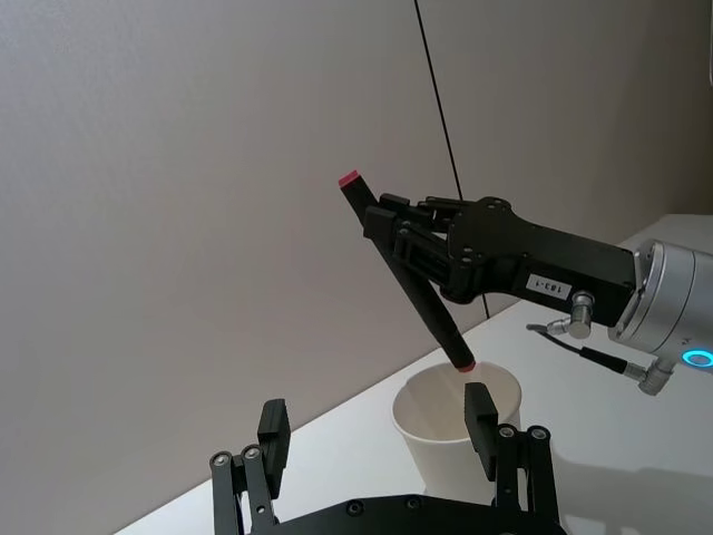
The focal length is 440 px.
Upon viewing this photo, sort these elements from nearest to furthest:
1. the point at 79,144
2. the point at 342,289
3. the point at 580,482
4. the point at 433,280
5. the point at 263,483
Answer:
the point at 263,483
the point at 433,280
the point at 580,482
the point at 79,144
the point at 342,289

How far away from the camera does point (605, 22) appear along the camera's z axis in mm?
642

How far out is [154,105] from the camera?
0.408 metres

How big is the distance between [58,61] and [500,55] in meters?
0.499

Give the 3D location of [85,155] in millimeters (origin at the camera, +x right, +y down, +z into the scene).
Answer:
(-244, -94, 388)

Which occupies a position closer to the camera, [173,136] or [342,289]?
[173,136]

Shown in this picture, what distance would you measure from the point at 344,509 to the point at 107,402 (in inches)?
15.46

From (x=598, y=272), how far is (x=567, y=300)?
2.0 cm

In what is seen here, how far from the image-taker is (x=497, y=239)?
23.2 cm

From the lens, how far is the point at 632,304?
0.704 ft

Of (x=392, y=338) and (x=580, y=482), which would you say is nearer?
(x=580, y=482)

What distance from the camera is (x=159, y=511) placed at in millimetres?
454

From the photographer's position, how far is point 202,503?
446 mm

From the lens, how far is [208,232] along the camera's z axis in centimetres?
44.7

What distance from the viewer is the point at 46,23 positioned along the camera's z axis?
362 millimetres

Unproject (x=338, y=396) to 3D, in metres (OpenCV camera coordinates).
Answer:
(-0.025, 0.167, 0.543)

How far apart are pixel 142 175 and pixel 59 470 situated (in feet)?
0.952

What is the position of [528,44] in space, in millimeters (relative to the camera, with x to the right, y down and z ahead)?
(231, -294, 590)

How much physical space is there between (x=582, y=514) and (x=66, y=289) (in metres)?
0.466

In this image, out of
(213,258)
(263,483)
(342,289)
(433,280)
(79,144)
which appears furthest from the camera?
(342,289)

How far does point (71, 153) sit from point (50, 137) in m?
0.019

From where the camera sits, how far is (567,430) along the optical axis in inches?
15.70
